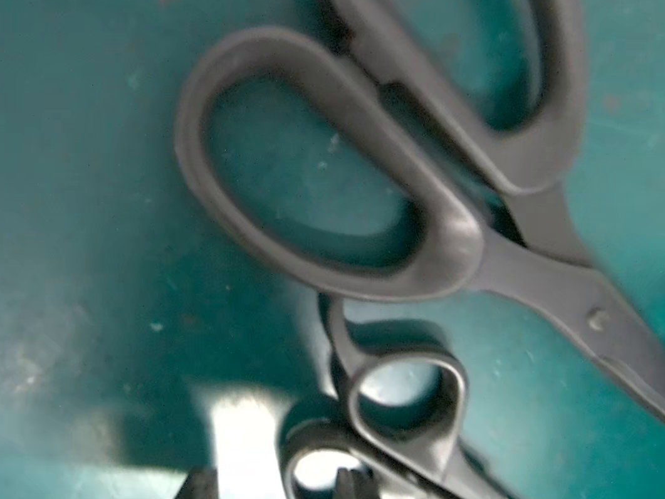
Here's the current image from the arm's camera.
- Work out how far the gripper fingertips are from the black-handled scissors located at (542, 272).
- About 74mm.
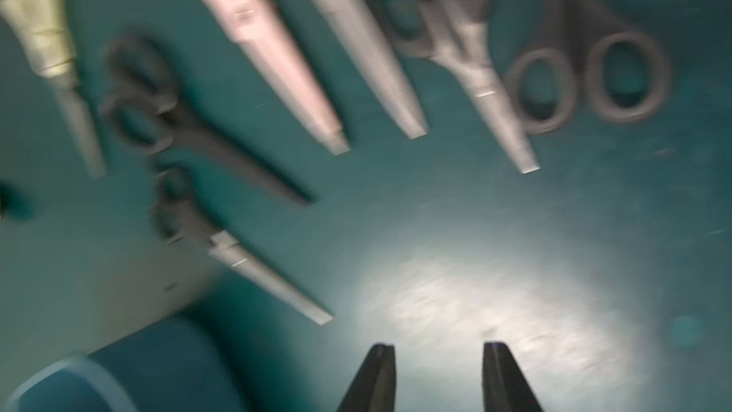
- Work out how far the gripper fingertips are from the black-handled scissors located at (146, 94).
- About 262mm.
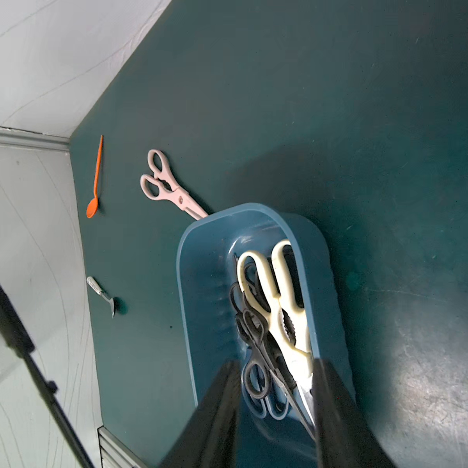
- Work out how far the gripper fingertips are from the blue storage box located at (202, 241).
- About 208mm.
